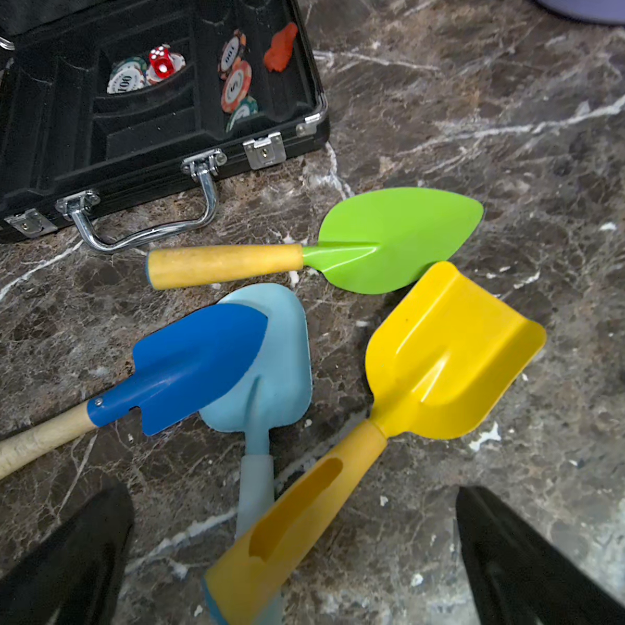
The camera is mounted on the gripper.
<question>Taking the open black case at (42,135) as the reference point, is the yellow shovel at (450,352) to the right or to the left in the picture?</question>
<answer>right</answer>
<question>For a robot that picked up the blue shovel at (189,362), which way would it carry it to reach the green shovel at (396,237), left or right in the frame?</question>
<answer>right</answer>
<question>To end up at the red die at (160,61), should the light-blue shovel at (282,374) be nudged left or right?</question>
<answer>left</answer>
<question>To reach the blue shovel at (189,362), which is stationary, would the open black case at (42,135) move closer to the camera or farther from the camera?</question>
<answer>closer</answer>
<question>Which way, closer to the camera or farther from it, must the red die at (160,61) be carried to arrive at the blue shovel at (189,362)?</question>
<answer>closer</answer>
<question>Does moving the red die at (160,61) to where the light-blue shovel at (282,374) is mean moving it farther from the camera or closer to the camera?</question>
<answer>closer</answer>
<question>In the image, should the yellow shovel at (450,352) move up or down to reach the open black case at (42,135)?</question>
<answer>up</answer>
